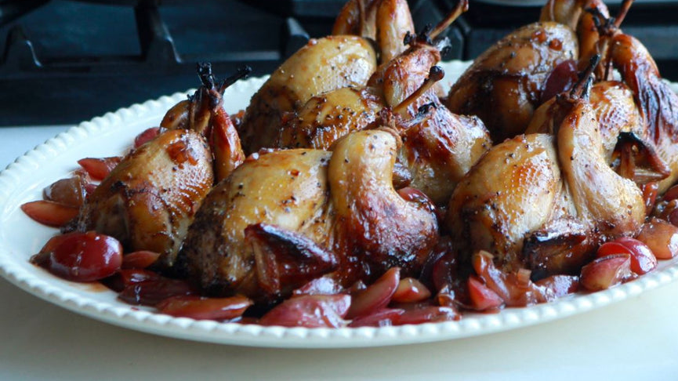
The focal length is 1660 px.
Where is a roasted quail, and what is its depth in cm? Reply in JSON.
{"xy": [335, 56], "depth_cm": 78.2}
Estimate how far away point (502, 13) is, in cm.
96.0
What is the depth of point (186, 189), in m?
0.703
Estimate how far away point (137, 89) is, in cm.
93.2
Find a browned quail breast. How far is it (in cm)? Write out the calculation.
Position in the image: (544, 198)
Endpoints: (451, 232), (632, 181)
Span in the image = √((632 − 451)² + (232 − 181)²) = 188 px
Physical span ≈ 8.0 cm
Depth = focal length × physical span / span in the image = 1660 × 8.0 / 188 = 70.6 cm
